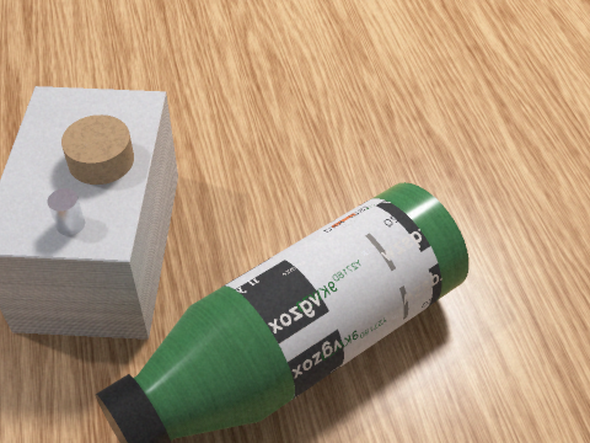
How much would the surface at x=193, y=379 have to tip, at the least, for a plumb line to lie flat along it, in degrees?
59°
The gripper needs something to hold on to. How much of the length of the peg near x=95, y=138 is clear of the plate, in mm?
12 mm
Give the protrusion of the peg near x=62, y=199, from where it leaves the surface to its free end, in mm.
14 mm
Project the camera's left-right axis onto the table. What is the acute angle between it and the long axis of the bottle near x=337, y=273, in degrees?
37°
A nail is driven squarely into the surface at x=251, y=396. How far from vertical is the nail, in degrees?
66°
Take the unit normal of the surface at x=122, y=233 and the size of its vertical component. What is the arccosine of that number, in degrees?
0°
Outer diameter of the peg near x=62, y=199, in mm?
11 mm
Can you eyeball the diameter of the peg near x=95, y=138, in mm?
26 mm
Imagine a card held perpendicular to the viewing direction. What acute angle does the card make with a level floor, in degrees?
39°
